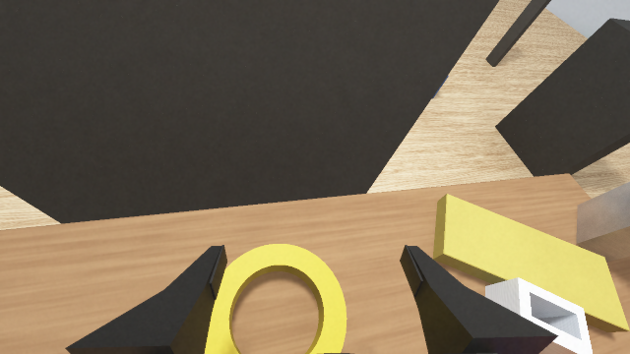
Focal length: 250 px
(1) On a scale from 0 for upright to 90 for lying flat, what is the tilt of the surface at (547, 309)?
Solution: 0°.
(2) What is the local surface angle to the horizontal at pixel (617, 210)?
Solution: 90°.
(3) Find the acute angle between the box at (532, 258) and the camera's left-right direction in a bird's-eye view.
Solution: 20°.
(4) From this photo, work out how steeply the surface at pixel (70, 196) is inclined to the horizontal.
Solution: 90°.
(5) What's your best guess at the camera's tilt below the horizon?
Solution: 55°.
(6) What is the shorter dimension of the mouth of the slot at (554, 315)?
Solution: 2.2 centimeters.
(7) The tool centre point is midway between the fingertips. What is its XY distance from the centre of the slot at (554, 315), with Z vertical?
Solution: 23.1 centimeters.
